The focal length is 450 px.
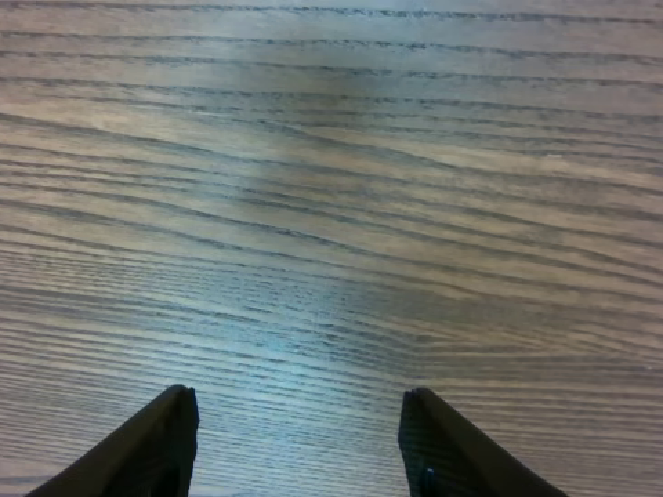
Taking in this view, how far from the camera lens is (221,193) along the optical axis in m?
0.156

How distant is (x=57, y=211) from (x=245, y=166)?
0.072 m

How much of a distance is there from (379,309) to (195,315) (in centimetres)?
7.1

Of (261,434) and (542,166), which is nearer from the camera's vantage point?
(542,166)

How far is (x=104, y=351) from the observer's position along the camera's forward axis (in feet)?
0.575

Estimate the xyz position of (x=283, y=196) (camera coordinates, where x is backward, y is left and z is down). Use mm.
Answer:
(-157, 17, -18)

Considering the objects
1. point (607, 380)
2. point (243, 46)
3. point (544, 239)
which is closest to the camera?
point (243, 46)

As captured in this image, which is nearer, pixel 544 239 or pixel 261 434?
pixel 544 239

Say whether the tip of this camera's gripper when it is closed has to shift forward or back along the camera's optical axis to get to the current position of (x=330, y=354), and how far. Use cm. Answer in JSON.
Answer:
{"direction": "forward", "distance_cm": 8.4}

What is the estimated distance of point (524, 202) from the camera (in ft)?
0.525

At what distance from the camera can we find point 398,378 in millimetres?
183

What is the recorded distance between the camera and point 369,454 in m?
0.196

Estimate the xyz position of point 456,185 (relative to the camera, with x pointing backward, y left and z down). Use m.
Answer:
(-0.157, -0.042, -0.022)

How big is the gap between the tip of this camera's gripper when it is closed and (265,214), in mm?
81

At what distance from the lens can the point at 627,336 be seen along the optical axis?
0.179 m

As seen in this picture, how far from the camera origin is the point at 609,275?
170 millimetres

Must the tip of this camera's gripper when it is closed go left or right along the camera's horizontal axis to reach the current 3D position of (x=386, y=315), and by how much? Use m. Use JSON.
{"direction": "right", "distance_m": 0.028}

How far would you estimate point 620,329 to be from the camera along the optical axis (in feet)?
0.584

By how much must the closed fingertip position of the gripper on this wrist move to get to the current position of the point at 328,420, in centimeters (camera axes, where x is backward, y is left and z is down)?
(-9.4, -0.6, 3.8)

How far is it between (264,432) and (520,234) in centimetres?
13.0

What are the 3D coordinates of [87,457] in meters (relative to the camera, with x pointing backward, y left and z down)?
(-0.061, 0.035, 0.030)

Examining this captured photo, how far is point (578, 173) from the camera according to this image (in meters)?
0.157

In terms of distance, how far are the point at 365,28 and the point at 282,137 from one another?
0.139ft

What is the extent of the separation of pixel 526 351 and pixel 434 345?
0.118 feet

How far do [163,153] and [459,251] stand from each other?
0.110m

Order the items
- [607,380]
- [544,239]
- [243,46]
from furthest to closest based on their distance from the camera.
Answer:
[607,380], [544,239], [243,46]
